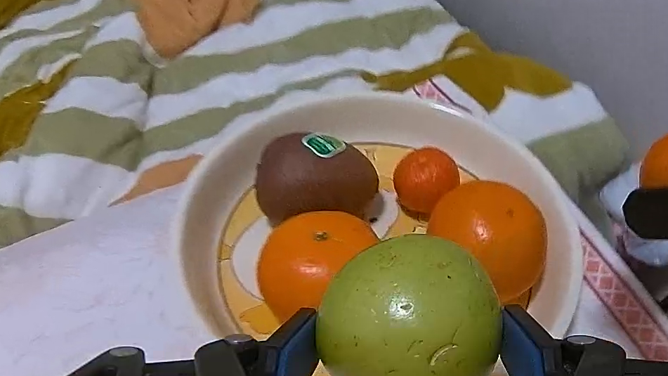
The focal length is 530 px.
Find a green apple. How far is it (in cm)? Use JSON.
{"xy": [409, 320], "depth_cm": 12.4}
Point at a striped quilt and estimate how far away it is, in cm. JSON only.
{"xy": [31, 101], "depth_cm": 54.7}
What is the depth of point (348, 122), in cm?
31.3
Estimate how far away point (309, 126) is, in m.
0.30
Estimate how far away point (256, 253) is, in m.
0.26
